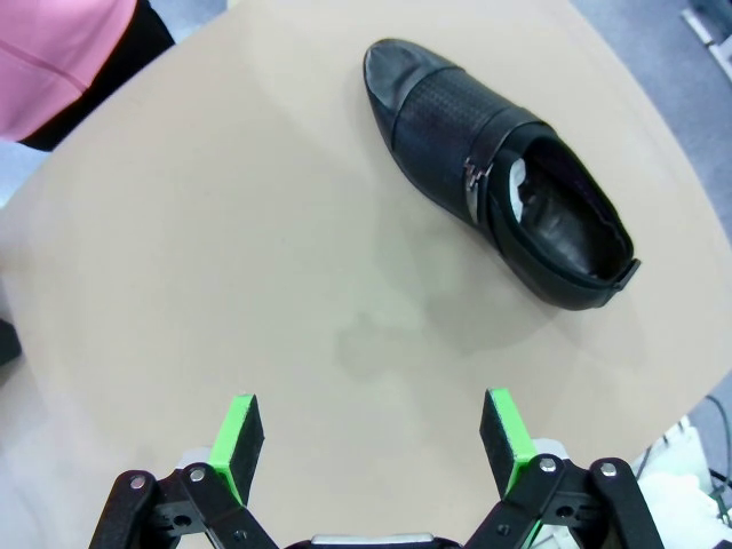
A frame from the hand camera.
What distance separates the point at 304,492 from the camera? It's 12.9 inches away.
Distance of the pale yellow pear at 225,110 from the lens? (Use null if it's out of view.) null
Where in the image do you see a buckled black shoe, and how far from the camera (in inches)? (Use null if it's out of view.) 492,172, 9.5 inches
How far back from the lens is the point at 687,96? The point at 687,96 sits about 46.0 inches away.
